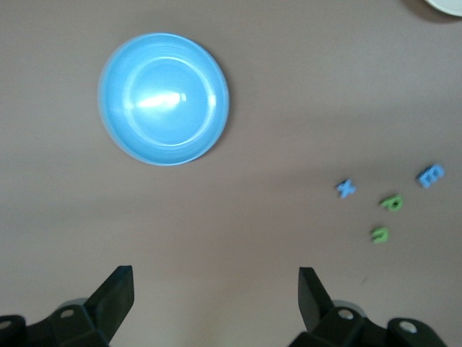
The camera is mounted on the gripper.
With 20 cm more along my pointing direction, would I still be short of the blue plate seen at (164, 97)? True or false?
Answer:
True
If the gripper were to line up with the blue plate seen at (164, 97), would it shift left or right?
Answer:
Left, as far as I can tell.
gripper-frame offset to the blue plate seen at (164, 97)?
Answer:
Move the gripper 10.2 cm left, 16.5 cm up and 30.3 cm forward.
